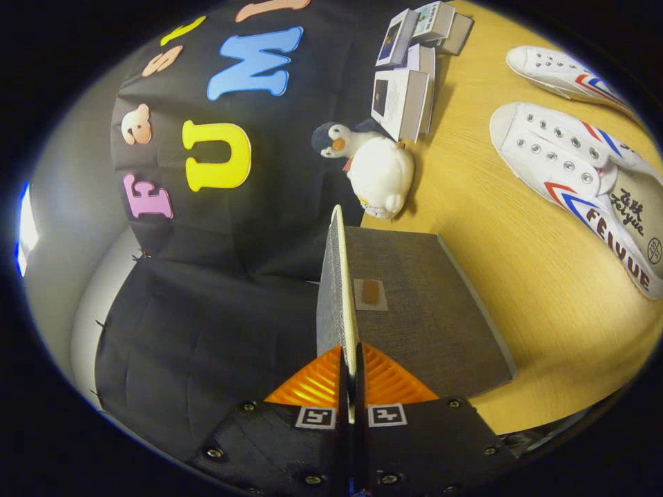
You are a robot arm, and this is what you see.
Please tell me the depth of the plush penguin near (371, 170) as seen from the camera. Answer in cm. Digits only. 41.3
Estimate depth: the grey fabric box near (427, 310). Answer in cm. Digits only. 20.7
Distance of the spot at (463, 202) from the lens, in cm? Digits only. 27.9
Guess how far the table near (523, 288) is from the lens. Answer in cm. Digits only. 17.0
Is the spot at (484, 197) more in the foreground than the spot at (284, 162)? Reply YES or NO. YES
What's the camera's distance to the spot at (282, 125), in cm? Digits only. 64.3
